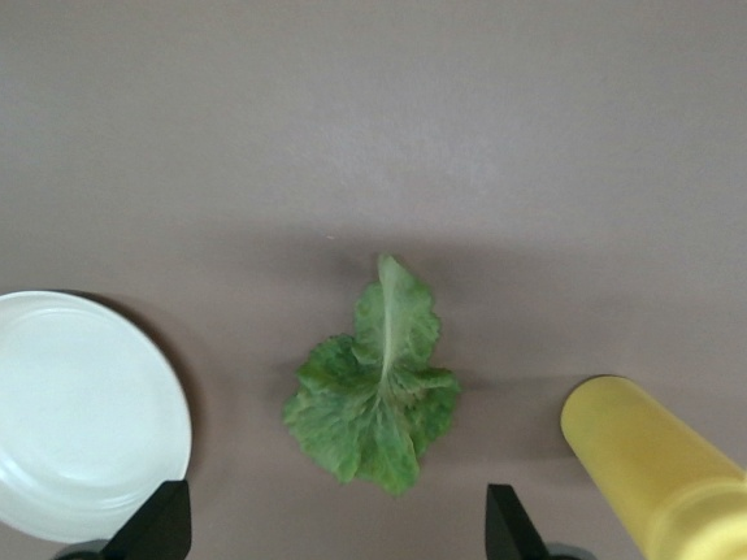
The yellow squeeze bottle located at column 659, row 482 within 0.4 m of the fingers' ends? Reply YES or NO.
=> YES.
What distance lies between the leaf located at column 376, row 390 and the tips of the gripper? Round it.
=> 19 cm.
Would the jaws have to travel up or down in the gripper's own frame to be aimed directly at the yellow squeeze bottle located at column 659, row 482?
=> Down.
